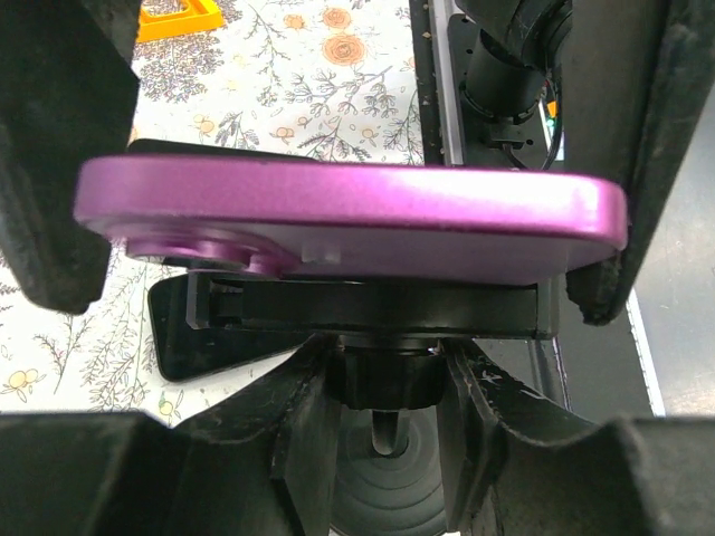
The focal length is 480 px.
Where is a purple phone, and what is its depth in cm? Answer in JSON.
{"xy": [273, 218], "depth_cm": 5.2}
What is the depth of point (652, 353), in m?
0.34
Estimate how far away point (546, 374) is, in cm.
32.8
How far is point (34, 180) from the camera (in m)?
0.07
